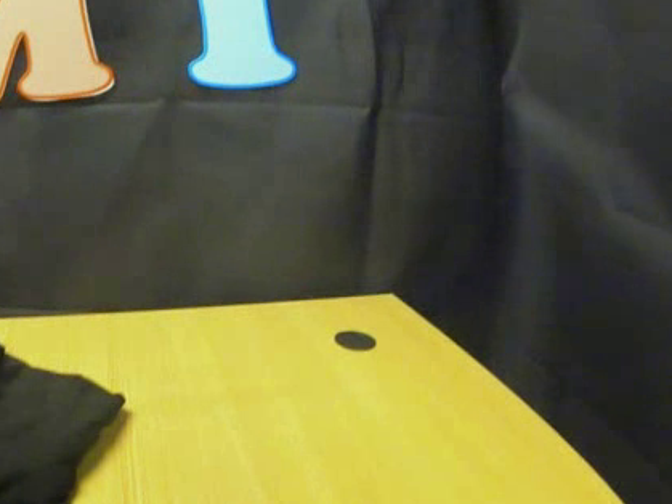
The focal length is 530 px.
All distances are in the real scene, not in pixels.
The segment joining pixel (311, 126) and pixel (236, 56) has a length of 17 cm.
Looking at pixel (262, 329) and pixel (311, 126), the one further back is pixel (311, 126).
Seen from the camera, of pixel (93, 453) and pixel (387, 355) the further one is pixel (387, 355).
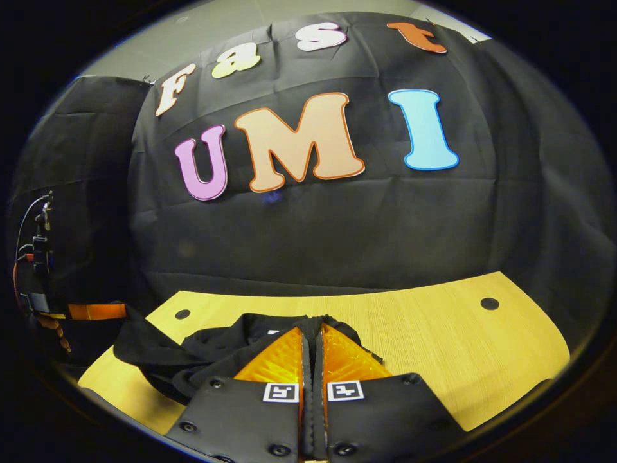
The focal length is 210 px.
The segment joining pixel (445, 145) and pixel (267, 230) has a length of 64 cm.
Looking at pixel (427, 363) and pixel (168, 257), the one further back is pixel (168, 257).
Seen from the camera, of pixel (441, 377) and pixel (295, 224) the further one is pixel (295, 224).
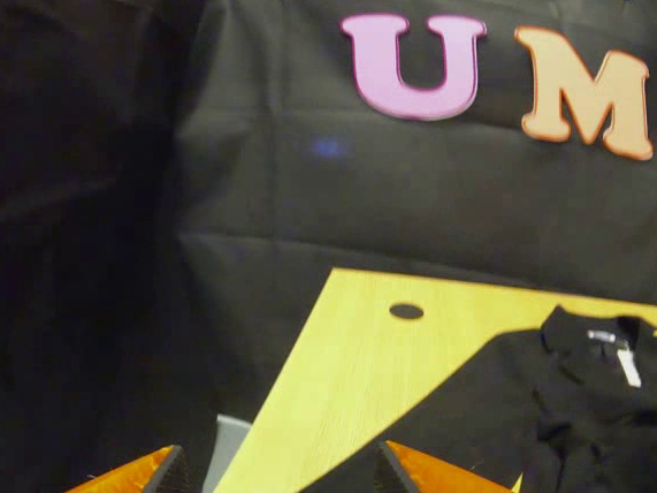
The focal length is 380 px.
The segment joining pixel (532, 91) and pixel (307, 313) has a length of 78 cm.
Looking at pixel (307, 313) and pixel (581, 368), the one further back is pixel (307, 313).
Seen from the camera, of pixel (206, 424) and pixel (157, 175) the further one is pixel (206, 424).
